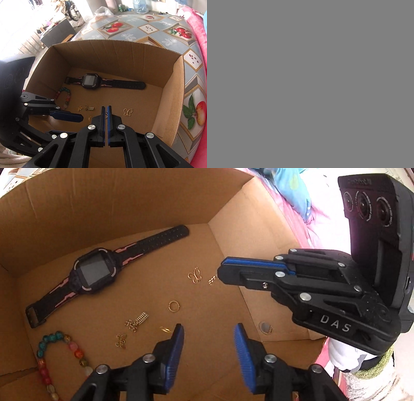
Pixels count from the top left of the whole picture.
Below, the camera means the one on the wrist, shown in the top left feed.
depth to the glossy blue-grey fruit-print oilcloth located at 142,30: 279 mm
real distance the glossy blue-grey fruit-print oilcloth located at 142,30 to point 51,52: 322 mm
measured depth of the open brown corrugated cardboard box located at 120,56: 155 mm
